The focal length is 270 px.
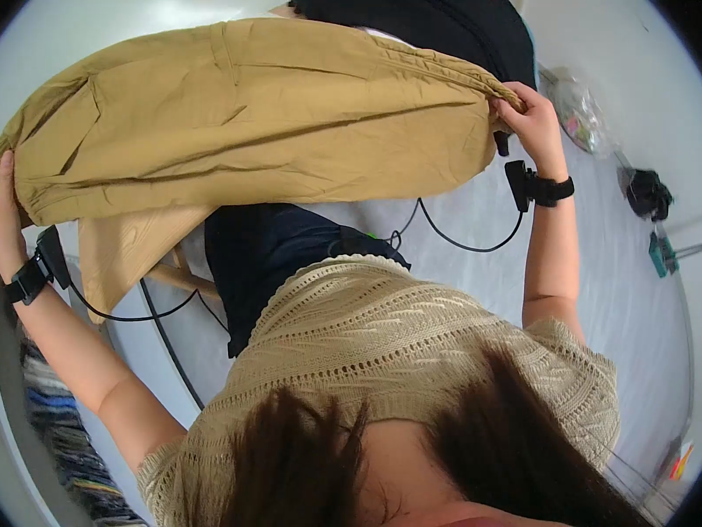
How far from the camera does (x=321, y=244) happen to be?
47.9cm

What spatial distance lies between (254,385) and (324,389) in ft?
0.20

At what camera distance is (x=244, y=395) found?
194mm

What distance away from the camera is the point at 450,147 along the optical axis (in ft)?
1.03

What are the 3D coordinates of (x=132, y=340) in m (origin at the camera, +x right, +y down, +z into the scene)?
(-1.093, 0.375, 0.986)

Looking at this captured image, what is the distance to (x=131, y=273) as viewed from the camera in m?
0.37

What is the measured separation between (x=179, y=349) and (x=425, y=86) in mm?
1367

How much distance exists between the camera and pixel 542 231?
0.956 ft

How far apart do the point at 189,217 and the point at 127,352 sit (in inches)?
50.24

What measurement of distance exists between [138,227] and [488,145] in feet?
1.95

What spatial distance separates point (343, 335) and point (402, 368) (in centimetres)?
5.9

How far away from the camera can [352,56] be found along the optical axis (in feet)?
0.59

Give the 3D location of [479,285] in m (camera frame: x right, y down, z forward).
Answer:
(0.527, 0.086, 1.018)

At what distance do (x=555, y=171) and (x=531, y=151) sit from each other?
0.122ft

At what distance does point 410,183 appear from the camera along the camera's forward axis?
0.36 meters

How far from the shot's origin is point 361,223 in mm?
1081

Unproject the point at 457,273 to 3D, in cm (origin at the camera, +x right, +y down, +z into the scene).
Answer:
(43.1, 3.8, 102.8)

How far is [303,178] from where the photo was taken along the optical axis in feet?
0.92
